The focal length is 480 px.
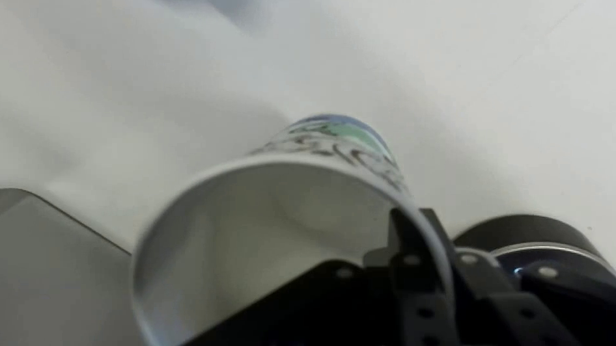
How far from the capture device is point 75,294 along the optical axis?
289 mm

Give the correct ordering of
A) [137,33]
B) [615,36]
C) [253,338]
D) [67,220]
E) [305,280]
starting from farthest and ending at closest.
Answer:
[67,220], [137,33], [615,36], [305,280], [253,338]

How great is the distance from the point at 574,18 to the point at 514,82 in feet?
0.145

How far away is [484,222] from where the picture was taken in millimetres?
308

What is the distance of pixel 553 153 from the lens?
0.290 meters

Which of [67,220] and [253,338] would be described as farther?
[67,220]

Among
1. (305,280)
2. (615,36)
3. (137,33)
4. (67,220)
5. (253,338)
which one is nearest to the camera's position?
(253,338)

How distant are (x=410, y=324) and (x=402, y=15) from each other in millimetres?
219

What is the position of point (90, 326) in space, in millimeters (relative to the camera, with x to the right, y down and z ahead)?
(-126, 89, 279)

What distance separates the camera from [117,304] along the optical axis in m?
0.300

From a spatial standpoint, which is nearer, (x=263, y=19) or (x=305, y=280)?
(x=305, y=280)

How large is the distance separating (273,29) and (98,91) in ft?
0.401

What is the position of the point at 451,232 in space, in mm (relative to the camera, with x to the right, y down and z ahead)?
(97, 40, 318)

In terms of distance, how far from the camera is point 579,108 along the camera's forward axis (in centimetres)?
27.8

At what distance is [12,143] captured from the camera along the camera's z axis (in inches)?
13.23

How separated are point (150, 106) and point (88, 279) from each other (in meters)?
0.116

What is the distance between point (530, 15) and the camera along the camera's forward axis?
264 mm

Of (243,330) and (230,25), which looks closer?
(243,330)

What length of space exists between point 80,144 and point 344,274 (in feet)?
0.888

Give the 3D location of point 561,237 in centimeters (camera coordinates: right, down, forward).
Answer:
(15.3, 3.9, 28.1)

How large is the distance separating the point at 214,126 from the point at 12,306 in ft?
0.498

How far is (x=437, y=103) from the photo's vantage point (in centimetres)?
28.8

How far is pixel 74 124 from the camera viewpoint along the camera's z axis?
0.325 meters
